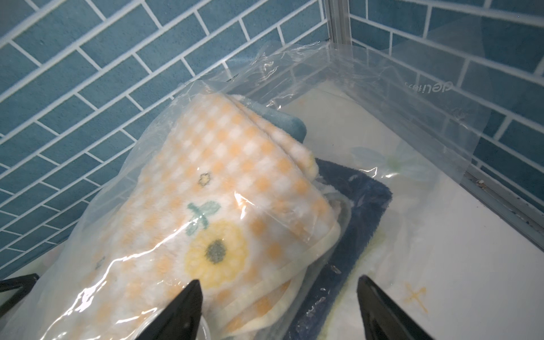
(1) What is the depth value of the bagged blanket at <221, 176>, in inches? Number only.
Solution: 7
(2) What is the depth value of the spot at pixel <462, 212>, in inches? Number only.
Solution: 8
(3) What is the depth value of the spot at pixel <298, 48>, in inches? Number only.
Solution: 15
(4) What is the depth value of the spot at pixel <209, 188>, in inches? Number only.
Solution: 7
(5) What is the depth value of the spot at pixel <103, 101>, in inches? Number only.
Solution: 14
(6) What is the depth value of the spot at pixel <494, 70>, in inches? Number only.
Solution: 8
